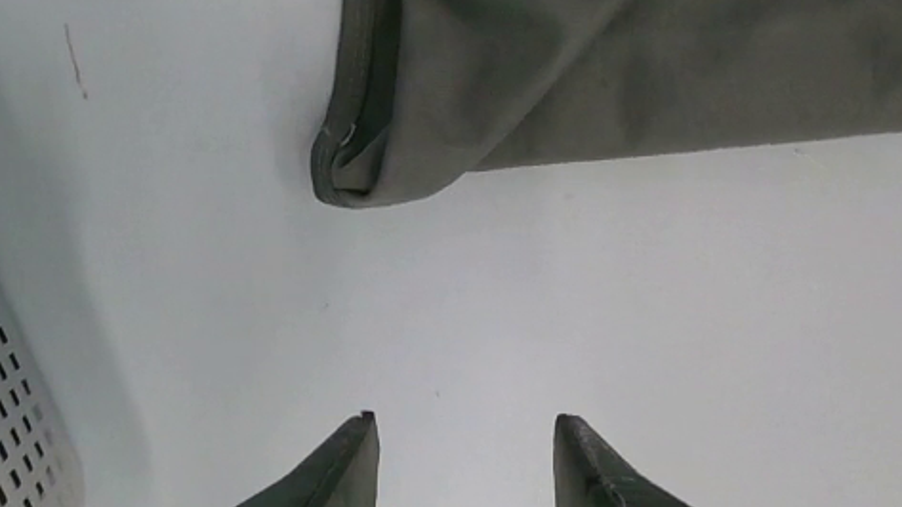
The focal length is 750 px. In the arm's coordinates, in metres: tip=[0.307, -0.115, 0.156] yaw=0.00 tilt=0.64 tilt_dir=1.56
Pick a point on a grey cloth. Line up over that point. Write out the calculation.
Grey cloth: at (534, 23)
Going straight down, the gripper lands at: (465, 299)
Offset right in the picture ≈ 0.024 m
Offset up in the picture ≈ 0.096 m
Picture right, in the arm's axes = (cos(yaw), sin(yaw)) = (cos(0.00), sin(0.00)) = (1.000, 0.000)
Picture up, in the arm's axes = (-sin(yaw), cos(yaw)) = (0.000, 1.000)
Move = offset right × picture right + offset up × picture up = 0.024 × (1.000, 0.000) + 0.096 × (0.000, 1.000) = (0.024, 0.096) m
Target = tip + move = (0.307, -0.115) + (0.024, 0.096) = (0.331, -0.019) m
Length of the move = √(0.024² + 0.096²) = 0.099 m
Lined up already (within 0.02 m)? 0.099 ≥ 0.02, so no
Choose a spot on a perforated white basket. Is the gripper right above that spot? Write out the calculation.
Perforated white basket: at (0, 467)
Going straight down, the gripper lands at: (465, 299)
Offset right in the picture ≈ -0.150 m
Offset up in the picture ≈ -0.041 m
Picture right, in the arm's axes = (cos(yaw), sin(yaw)) = (cos(0.00), sin(0.00)) = (1.000, 0.000)
Picture up, in the arm's axes = (-sin(yaw), cos(yaw)) = (0.000, 1.000)
Move = offset right × picture right + offset up × picture up = -0.150 × (1.000, 0.000) + (-0.041) × (0.000, 1.000) = (-0.150, -0.041) m
Target = tip + move = (0.307, -0.115) + (-0.150, -0.041) = (0.157, -0.156) m
Length of the move = √((-0.150)² + (-0.041)²) = 0.156 m
Lined up (within 0.02 m)? 0.156 ≥ 0.02, so no
